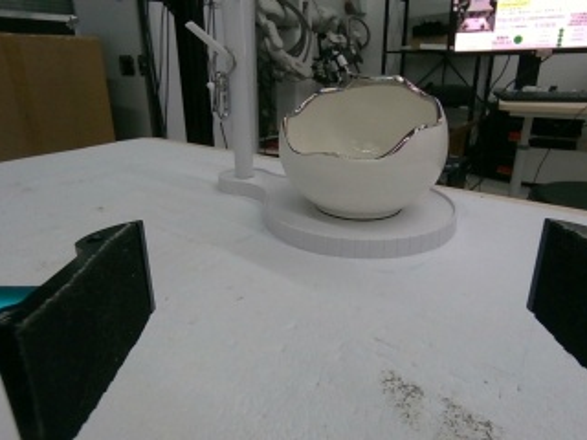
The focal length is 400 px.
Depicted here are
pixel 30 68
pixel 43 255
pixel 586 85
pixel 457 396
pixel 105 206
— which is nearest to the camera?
pixel 457 396

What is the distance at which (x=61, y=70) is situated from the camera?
1503 mm

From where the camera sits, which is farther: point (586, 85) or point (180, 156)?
point (586, 85)

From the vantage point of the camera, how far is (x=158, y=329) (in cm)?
21.0

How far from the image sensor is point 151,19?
1495 millimetres

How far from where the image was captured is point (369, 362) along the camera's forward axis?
0.18m

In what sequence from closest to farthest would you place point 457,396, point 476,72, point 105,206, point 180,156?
point 457,396
point 105,206
point 180,156
point 476,72

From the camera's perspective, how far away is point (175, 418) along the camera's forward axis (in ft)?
0.51

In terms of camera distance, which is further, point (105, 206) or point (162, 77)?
point (162, 77)

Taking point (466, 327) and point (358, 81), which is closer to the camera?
point (466, 327)

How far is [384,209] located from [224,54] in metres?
0.22

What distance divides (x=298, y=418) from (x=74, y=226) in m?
0.28

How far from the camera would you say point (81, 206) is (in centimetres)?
39.3

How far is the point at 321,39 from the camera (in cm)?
224.0

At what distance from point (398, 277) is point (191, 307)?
0.425ft

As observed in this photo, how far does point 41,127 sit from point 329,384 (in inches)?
65.89

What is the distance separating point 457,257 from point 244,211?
0.19 metres

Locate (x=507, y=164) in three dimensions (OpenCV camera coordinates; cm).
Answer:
(105.0, -27.5, 194.1)

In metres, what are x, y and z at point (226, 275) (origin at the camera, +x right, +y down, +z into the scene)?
(-0.044, 0.037, 0.261)

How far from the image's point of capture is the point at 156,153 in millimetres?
619

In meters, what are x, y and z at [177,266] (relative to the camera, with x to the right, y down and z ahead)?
(-0.080, 0.032, 0.274)

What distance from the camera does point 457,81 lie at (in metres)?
2.63

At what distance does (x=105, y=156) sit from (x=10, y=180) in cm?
14.1
